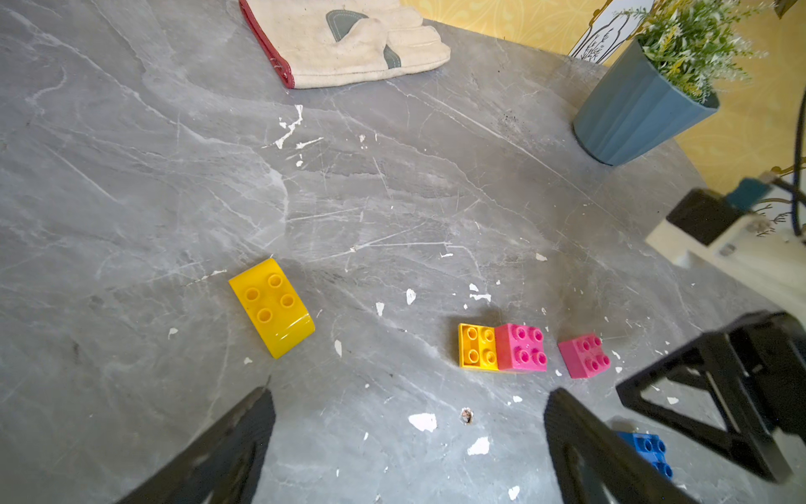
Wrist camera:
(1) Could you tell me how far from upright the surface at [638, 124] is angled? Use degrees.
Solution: ~8 deg
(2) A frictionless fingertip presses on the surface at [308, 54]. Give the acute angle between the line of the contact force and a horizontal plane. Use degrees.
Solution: ~84 deg
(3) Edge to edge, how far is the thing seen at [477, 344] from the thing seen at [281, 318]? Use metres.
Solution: ~0.115 meters
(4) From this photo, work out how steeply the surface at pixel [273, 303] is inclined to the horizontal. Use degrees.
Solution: ~6 deg
